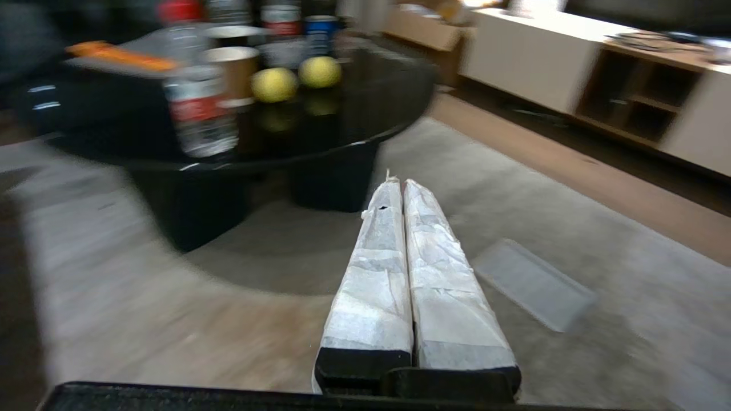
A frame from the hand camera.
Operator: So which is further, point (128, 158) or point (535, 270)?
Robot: point (535, 270)
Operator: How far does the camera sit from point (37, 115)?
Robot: approx. 64.2 centimetres
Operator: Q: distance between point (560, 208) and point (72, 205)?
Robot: approx. 155.9 centimetres
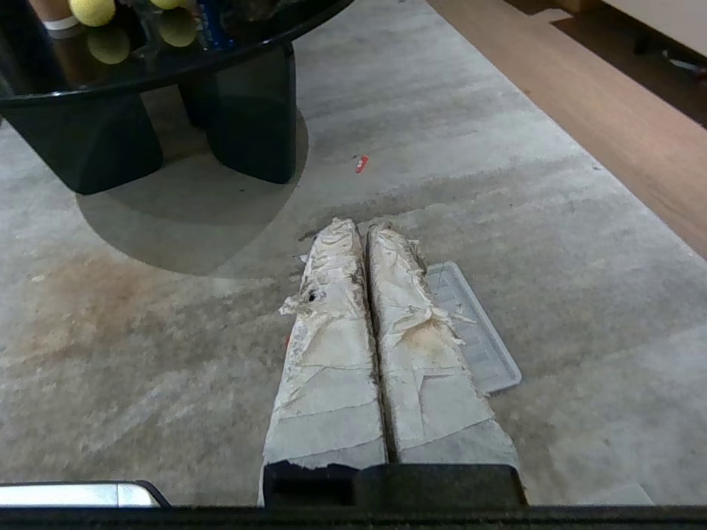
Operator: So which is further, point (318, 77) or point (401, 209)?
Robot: point (318, 77)
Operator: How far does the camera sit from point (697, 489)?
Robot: approx. 66.5 centimetres
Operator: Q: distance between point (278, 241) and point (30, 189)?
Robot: approx. 71.3 centimetres
